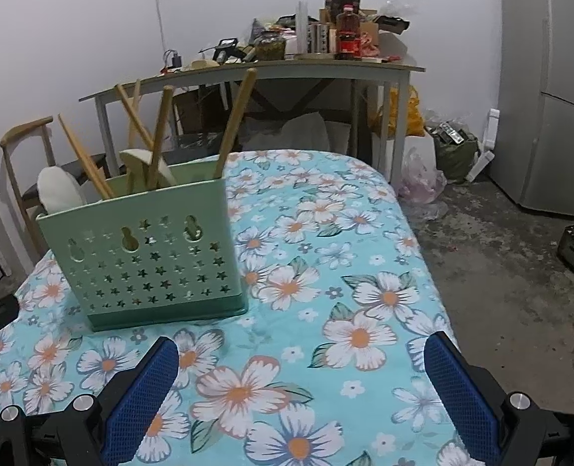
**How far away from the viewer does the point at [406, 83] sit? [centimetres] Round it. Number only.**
75

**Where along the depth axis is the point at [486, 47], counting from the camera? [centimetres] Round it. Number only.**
153

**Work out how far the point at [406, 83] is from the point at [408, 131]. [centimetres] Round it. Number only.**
99

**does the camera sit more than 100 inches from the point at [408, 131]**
no

